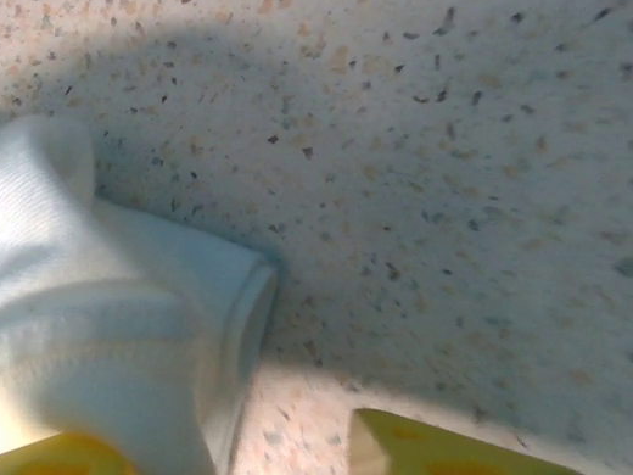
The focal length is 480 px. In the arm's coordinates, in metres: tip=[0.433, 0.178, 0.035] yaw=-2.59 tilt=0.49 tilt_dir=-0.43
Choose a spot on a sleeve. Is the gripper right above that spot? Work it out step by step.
Sleeve: pixel (111, 348)
Going straight down, the gripper lands at: (278, 396)
Error right in the picture: about -0.020 m
Error up in the picture: about 0.019 m
Picture right, in the arm's axes = (cos(yaw), sin(yaw)) = (cos(-2.59), sin(-2.59)) = (-0.852, -0.524)
Picture up, in the arm's axes = (-sin(yaw), cos(yaw)) = (0.524, -0.852)
Move = error right * picture right + error up * picture up = -0.020 * (-0.852, -0.524) + 0.019 * (0.524, -0.852) = (0.027, -0.006) m
New position = tip + move = (0.433, 0.178) + (0.027, -0.006) = (0.460, 0.172) m
Length of the move = sqrt(0.027^2 + (-0.006)^2) = 0.028 m
Lined up (within 0.02 m)? 0.028 >= 0.02, so no
